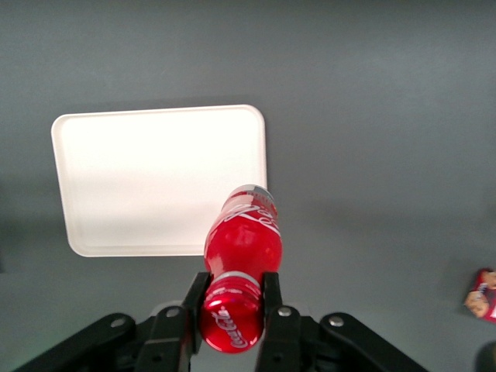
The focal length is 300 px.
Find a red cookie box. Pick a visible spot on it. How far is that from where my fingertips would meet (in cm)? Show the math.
Where the fingertips would meet: at (232, 289), depth ≈ 15.5 cm
Red cookie box: at (481, 294), depth ≈ 53.1 cm
Ahead = object depth - fingertip depth = 53.1 - 15.5 = 37.6 cm
Right of the fingertips ≈ 42.3 cm
Down from the fingertips ≈ 14.0 cm
Straight-line distance = sqrt(ahead^2 + right^2 + down^2) = sqrt(37.6^2 + 42.3^2 + 14.0^2) = 58.3 cm
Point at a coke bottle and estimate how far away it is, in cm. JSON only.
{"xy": [242, 248], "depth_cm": 16.9}
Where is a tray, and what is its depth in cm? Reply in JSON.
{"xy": [155, 179], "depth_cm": 54.5}
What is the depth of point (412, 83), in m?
0.498
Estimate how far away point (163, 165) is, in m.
0.540
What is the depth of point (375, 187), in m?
0.530
